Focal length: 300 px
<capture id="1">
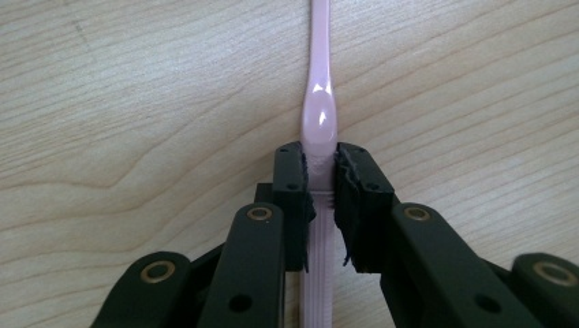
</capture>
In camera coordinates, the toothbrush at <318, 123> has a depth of 0.091 meters.
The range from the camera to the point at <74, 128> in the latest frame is 0.100 meters.
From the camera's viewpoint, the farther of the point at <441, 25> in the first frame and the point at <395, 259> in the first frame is the point at <441, 25> in the first frame.
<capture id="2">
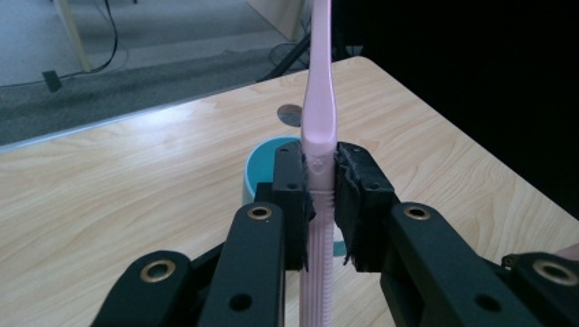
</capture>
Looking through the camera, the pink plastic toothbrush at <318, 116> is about 0.098 meters away.
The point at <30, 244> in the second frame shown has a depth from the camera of 0.255 meters.
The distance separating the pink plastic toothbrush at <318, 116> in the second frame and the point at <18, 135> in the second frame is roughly 1.372 meters.
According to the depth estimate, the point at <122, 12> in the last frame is 1.695 meters from the camera.
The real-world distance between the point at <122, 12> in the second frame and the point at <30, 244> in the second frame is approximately 1.875 meters.
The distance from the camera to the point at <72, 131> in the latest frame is 1.108 meters.
